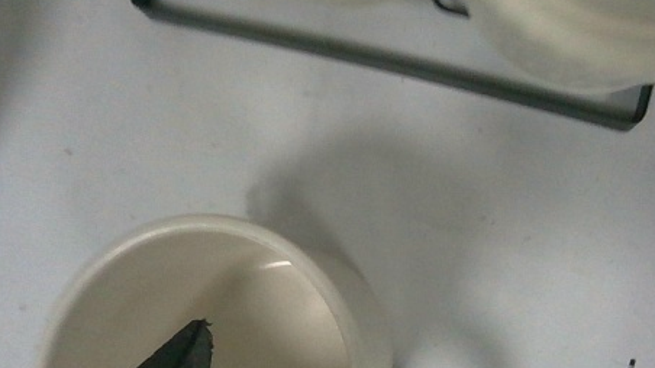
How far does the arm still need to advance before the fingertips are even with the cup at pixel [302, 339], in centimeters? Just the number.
9.6
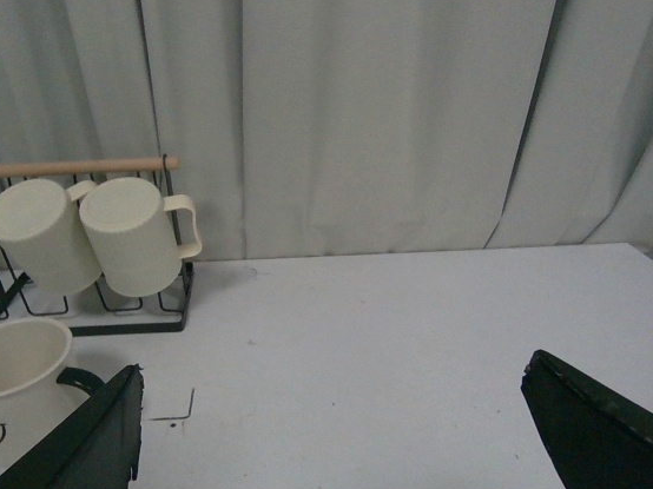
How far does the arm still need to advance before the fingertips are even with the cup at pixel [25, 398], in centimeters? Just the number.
16.1
